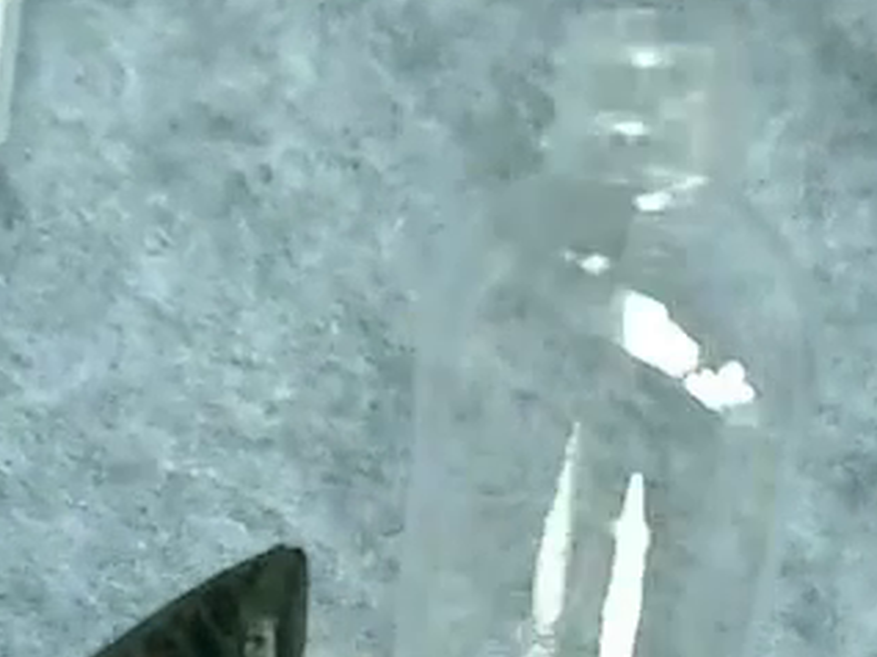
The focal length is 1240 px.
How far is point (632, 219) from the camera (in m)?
0.144
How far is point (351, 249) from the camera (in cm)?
14.7
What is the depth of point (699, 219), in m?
0.144
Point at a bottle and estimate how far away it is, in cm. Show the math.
Location: (613, 335)
Edge pixels: (412, 498), (775, 526)
Size in pixels = √((775 - 412)² + (526 - 498)²) = 364 px
Physical size ≈ 4.7 cm
Depth = focal length × physical size / size in pixels = 1240 × 4.7 / 364 = 16.0 cm
